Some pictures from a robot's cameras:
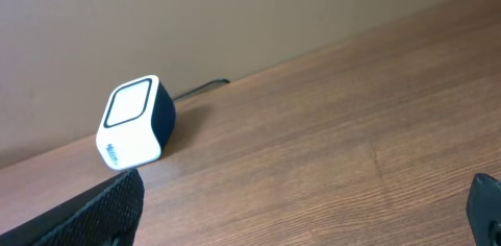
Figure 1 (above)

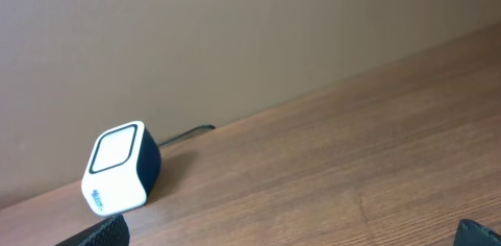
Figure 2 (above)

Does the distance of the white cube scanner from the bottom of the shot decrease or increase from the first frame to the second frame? Decrease
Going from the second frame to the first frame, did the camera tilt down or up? Down
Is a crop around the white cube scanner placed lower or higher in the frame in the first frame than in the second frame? Higher
